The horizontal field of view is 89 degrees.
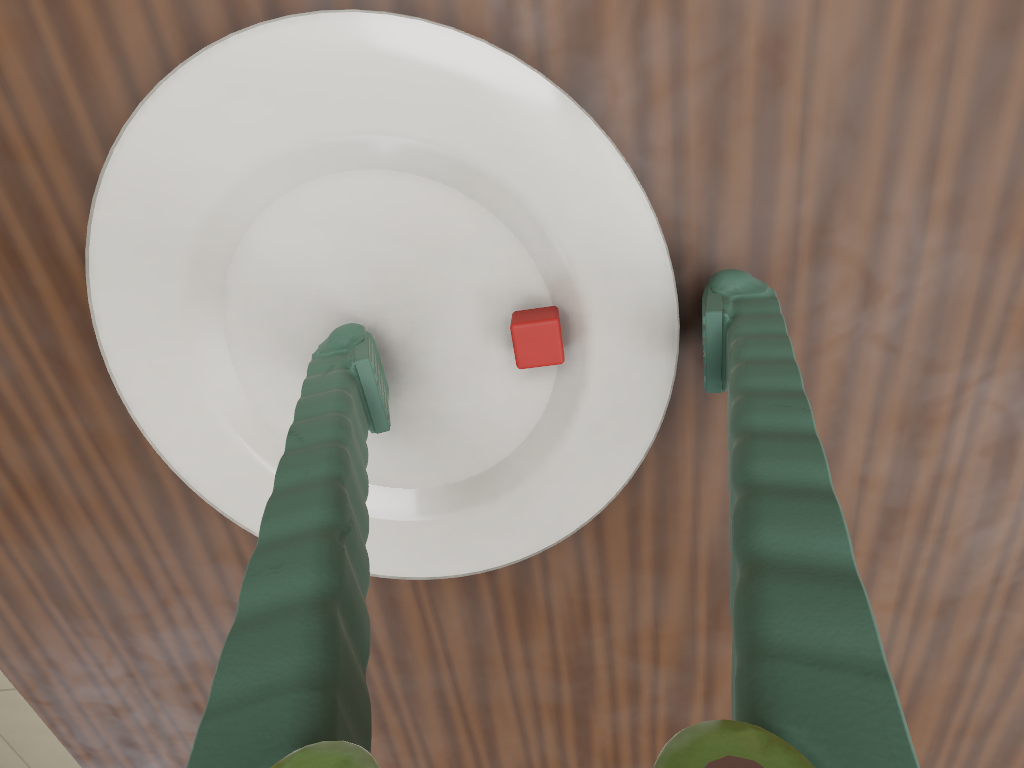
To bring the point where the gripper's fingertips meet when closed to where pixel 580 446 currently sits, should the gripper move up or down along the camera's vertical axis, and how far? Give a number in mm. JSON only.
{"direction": "down", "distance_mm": 50}

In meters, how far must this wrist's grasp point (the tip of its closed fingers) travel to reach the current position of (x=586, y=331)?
0.022

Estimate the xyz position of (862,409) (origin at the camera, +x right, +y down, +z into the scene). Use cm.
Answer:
(17.0, 1.2, 25.0)

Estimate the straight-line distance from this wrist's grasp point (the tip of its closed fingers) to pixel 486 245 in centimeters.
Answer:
4.7

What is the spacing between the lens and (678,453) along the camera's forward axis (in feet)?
0.871

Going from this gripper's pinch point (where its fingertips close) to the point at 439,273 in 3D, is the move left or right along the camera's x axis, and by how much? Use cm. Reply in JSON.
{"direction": "left", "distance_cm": 4.3}

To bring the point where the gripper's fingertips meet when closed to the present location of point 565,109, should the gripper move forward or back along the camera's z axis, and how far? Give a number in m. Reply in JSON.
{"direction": "back", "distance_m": 0.045}

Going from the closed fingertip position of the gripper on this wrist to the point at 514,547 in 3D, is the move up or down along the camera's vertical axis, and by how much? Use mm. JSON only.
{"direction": "down", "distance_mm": 106}

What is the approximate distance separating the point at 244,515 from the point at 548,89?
250mm

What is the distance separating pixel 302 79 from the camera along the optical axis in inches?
7.41

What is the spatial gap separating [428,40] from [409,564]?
0.243m

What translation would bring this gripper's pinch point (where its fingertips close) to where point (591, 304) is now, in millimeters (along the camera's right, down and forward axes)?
(22, -14, -13)

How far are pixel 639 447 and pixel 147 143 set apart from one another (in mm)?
240

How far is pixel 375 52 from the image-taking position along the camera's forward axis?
18.3cm

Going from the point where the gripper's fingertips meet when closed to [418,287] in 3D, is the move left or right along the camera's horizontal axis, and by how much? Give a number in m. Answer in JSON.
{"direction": "left", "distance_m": 0.053}

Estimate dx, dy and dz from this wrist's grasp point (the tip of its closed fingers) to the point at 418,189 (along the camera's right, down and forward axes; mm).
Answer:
(-50, -60, -20)

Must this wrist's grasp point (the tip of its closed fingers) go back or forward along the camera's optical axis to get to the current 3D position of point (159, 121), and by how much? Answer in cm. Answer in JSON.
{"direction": "back", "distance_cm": 3.7}

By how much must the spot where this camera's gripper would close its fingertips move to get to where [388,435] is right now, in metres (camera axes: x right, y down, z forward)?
(-0.074, 0.046, 0.031)

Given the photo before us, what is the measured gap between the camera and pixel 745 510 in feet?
0.305

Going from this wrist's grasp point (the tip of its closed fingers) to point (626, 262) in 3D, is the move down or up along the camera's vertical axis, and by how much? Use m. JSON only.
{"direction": "up", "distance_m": 0.030}
